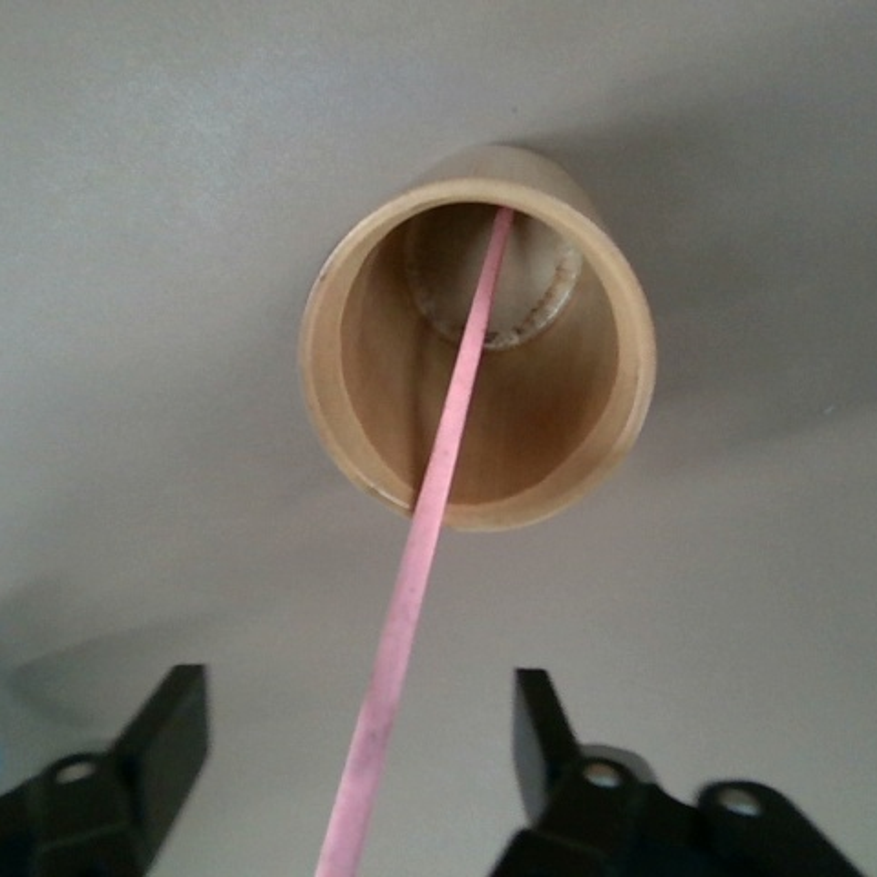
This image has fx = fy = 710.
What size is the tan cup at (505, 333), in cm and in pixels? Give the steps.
Real size ≈ 8.2 cm
Endpoints: (333, 456), (619, 252)
Apparent size = √((619 − 333)² + (456 − 252)²) = 351 px
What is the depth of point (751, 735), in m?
0.357
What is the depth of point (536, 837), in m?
0.090
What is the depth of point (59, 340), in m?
0.310
